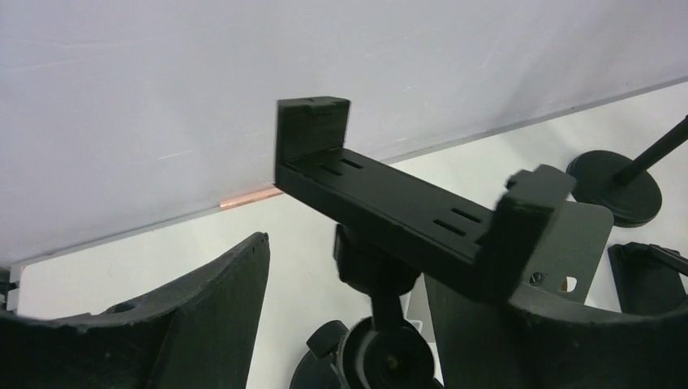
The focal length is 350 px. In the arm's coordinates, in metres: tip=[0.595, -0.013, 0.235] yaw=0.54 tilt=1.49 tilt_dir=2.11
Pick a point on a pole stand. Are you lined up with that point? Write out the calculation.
Pole stand: at (631, 200)
Going straight down, the gripper lands at: (344, 239)
Error right in the image ≈ 0.359 m
Error up in the image ≈ 0.166 m
Image right, in the arm's axes = (cos(yaw), sin(yaw)) = (cos(0.54), sin(0.54)) = (0.858, 0.514)
Image up, in the arm's axes = (-sin(yaw), cos(yaw)) = (-0.514, 0.858)
Move = error right × image right + error up × image up = 0.359 × (0.858, 0.514) + 0.166 × (-0.514, 0.858) = (0.223, 0.327) m
Goal = tip + move = (0.595, -0.013) + (0.223, 0.327) = (0.818, 0.314) m
Distance to move = √(0.223² + 0.327²) = 0.396 m
Lined up (within 0.02 m)? 0.396 ≥ 0.02, so no
